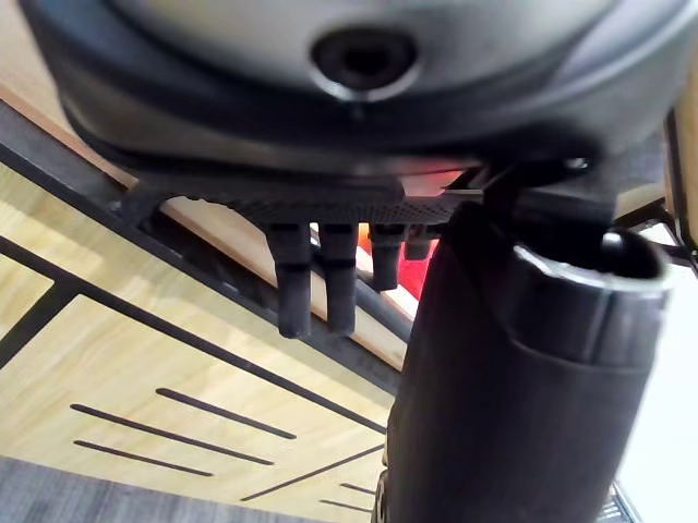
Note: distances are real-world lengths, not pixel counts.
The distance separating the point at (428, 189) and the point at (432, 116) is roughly 0.7 in.
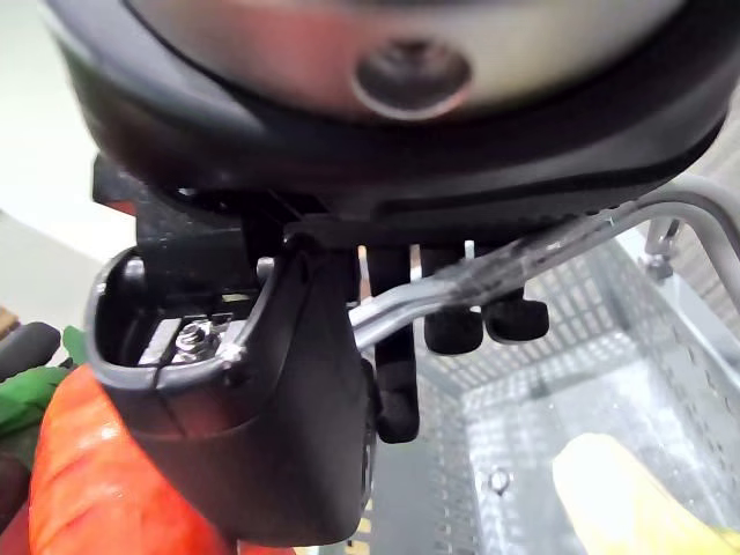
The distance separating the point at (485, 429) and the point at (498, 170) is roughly 15.9 in.
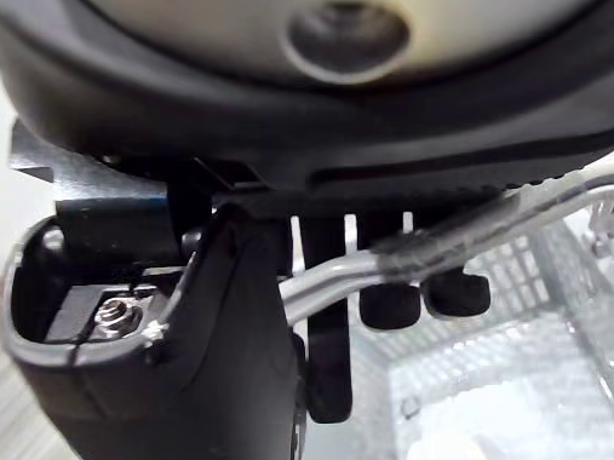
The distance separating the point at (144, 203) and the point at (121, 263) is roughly 0.5 in.
